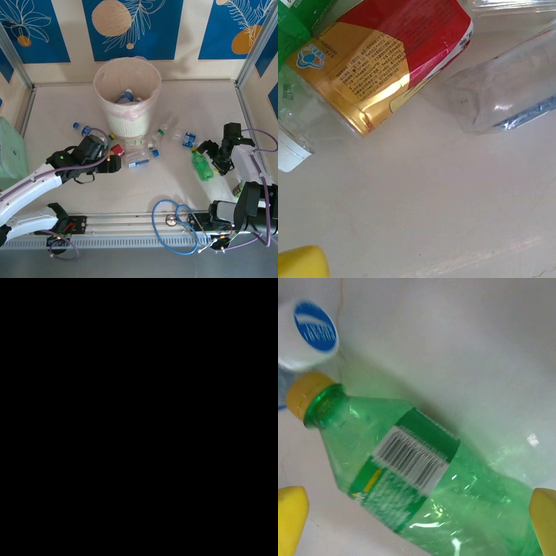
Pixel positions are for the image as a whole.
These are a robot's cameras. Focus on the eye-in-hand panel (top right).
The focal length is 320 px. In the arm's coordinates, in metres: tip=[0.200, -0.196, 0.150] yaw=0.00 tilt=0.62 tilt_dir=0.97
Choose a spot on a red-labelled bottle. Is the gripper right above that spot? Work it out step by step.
Red-labelled bottle: at (377, 60)
Where the gripper would land: (394, 205)
Offset right in the image ≈ -0.018 m
Offset up in the image ≈ 0.080 m
Image right, in the arm's axes = (cos(yaw), sin(yaw)) = (cos(0.00), sin(0.00)) = (1.000, 0.000)
Image up, in the arm's axes = (-sin(yaw), cos(yaw)) = (0.000, 1.000)
Move = offset right · image right + offset up · image up = -0.018 · (1.000, 0.000) + 0.080 · (0.000, 1.000) = (-0.018, 0.080) m
Target = tip + move = (0.200, -0.196) + (-0.018, 0.080) = (0.182, -0.116) m
Distance to move = √((-0.018)² + 0.080²) = 0.082 m
Lined up (within 0.02 m)? 0.082 ≥ 0.02, so no
